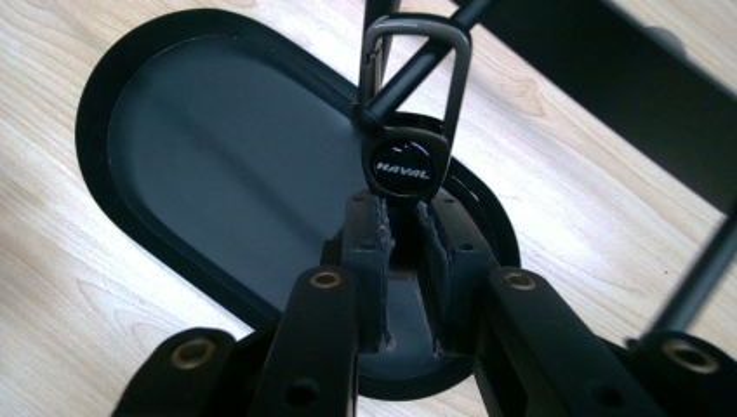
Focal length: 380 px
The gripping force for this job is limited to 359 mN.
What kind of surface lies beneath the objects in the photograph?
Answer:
The objects are on a light surface with a wood-grain pattern.
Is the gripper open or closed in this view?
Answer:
The gripper is partly open, with a narrow gap visible between its jaws.
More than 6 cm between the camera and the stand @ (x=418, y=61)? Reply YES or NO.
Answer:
YES
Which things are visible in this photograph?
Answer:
The photograph shows a black gripper, a metal keychain with a round black emblem, black rods, a dark rounded tray and part of a flat black panel.
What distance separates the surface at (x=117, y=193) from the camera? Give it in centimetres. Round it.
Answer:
25
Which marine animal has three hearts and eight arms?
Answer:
The octopus.
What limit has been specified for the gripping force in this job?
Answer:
The gripping force is limited to 359 mN.
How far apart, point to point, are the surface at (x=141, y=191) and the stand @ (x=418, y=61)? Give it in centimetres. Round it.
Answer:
24
